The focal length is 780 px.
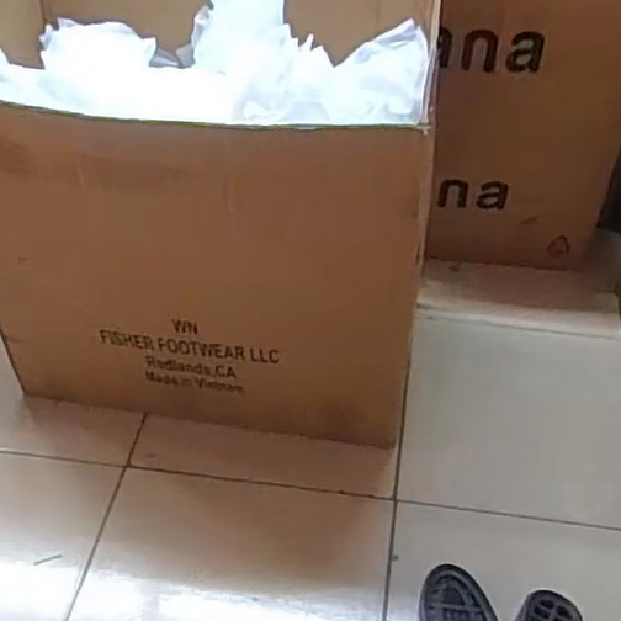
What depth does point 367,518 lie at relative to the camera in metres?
1.073

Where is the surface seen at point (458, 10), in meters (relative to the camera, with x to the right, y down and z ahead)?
(0.220, -0.437, 1.226)

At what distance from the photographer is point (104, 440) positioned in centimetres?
118.3

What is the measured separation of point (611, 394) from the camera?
126.7 centimetres

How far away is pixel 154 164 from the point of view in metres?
0.965

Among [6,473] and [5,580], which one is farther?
[6,473]

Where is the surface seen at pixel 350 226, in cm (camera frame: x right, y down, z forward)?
(4.8, -9.6, 94.5)

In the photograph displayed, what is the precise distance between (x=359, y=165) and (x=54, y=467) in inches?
25.02

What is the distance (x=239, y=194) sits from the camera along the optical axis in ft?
3.175

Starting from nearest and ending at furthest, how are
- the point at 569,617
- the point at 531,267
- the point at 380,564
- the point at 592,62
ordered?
1. the point at 569,617
2. the point at 380,564
3. the point at 592,62
4. the point at 531,267

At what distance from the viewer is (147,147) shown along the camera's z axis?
3.127 ft

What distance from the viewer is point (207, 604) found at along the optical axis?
38.74 inches

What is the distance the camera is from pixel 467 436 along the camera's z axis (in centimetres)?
138.0

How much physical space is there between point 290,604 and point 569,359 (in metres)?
0.640

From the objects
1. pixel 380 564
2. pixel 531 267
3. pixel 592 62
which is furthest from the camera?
pixel 531 267

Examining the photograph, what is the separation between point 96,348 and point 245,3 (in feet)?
1.725

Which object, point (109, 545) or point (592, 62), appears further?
point (592, 62)

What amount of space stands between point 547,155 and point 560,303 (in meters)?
0.285

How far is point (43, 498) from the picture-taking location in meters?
1.111

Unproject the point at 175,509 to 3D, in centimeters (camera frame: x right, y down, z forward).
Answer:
(-19.4, 28.7, 108.9)

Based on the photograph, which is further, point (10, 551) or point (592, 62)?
point (592, 62)

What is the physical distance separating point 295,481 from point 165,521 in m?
0.194

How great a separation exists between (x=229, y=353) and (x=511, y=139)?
0.700m
